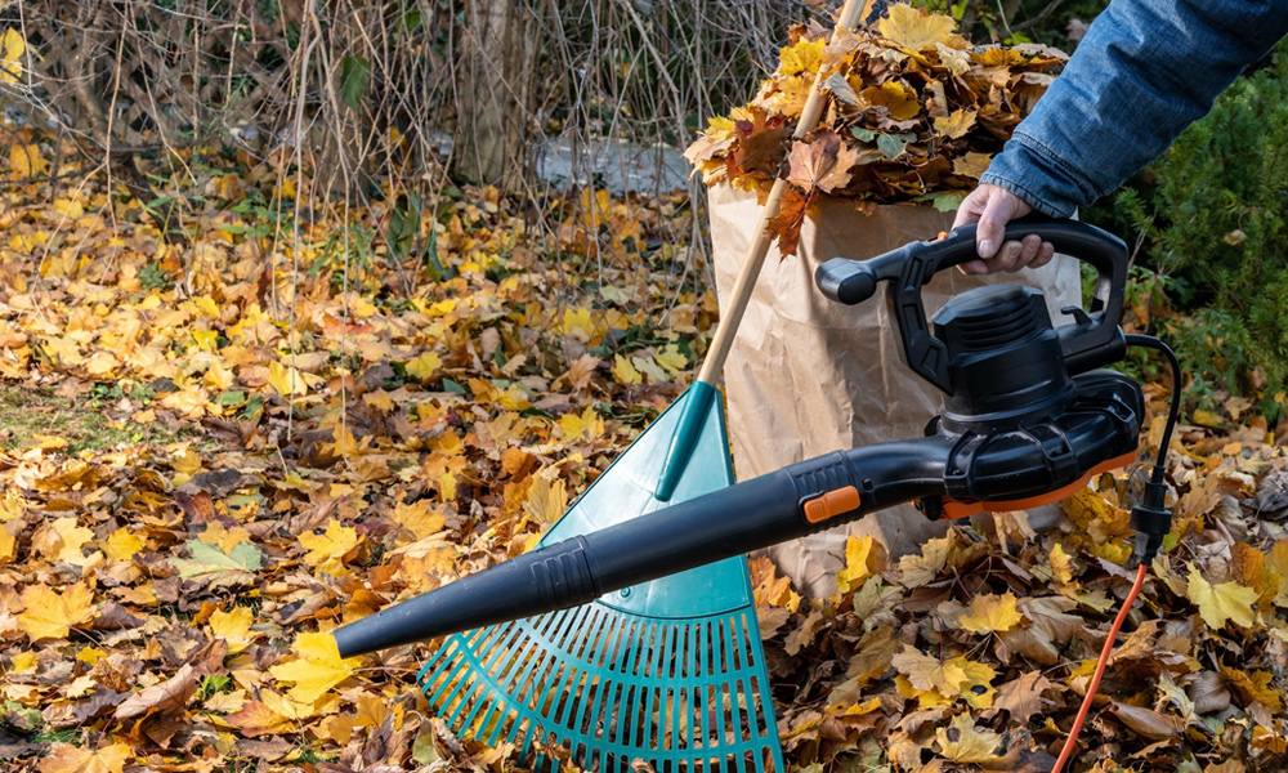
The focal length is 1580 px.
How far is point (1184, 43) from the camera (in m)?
1.519
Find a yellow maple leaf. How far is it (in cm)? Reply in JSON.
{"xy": [314, 668], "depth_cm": 187.3}
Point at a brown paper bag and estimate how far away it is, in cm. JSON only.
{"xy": [836, 362], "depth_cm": 188.3}
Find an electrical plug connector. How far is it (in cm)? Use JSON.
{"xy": [1150, 523], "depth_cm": 165.3}
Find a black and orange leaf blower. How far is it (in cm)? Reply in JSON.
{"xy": [946, 470], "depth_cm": 155.4}
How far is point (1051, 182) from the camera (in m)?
1.575
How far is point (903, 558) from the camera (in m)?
1.934
